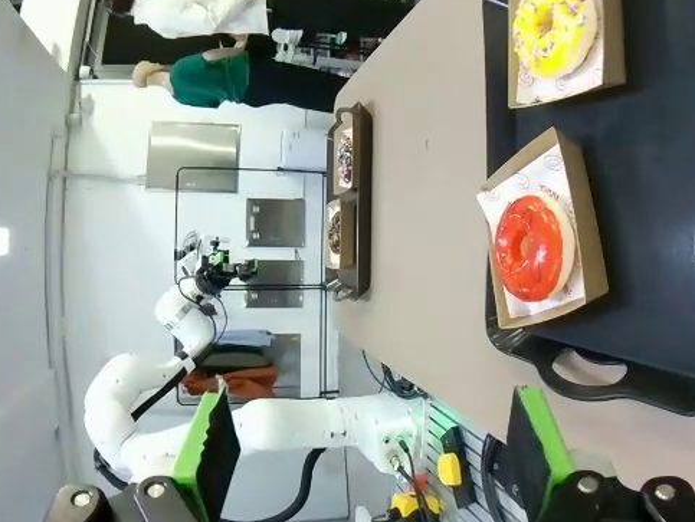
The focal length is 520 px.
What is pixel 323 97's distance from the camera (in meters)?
3.095

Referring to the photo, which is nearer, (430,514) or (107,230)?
(430,514)

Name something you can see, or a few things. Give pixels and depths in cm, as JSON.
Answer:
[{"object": "glossy red donut", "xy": [531, 248], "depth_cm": 41.1}, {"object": "yellow donut", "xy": [556, 22], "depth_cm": 36.8}]

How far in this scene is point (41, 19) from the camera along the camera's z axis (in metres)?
3.493

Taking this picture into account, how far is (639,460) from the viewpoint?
1.051 feet

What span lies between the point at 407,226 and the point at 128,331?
12.816ft

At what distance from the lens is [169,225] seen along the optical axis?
13.930 ft

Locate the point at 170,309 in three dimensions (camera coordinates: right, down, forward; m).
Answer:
(-0.449, 0.124, 1.271)

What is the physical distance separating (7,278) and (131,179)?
5.052ft

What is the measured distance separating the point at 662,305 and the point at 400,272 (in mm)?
528

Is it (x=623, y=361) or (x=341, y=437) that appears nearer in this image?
(x=623, y=361)

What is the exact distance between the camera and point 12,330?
2969mm

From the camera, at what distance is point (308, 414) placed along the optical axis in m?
1.068

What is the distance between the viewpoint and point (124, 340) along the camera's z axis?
13.463 ft

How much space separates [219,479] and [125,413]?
1.076m

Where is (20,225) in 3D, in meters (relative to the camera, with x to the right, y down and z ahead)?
(-2.289, -0.247, 3.163)

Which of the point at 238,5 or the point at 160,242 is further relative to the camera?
the point at 160,242

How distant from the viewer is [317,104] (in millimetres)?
3122
